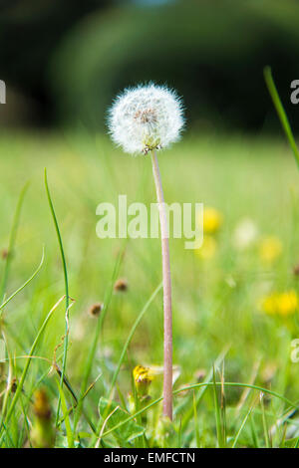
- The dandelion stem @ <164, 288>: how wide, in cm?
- ~0.3cm.
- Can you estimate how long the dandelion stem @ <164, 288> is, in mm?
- ~138mm.
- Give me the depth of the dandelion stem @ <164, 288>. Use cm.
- ~37.9cm.
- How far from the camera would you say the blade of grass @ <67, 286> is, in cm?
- ~40.2cm.
